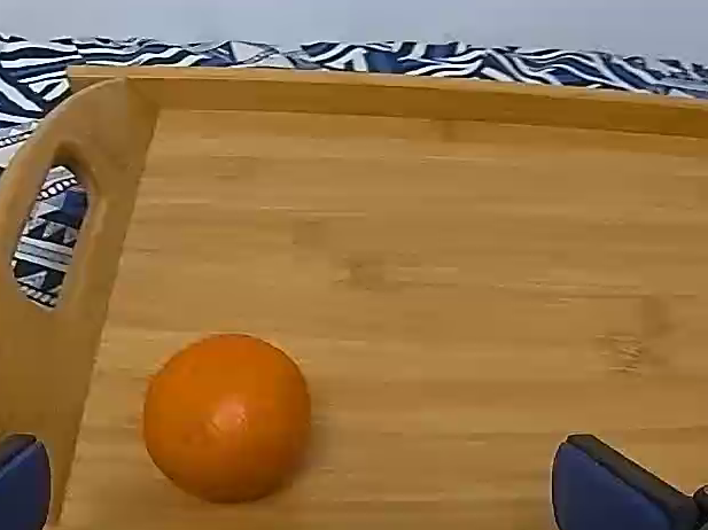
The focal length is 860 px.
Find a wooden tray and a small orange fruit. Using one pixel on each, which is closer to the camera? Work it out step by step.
Wooden tray: at (485, 271), depth ≈ 28.9 cm
Small orange fruit: at (231, 405), depth ≈ 18.9 cm
Comparison: 18.9 < 28.9
Closer: small orange fruit
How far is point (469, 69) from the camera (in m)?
0.489
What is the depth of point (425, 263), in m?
0.290
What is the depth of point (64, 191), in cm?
33.6
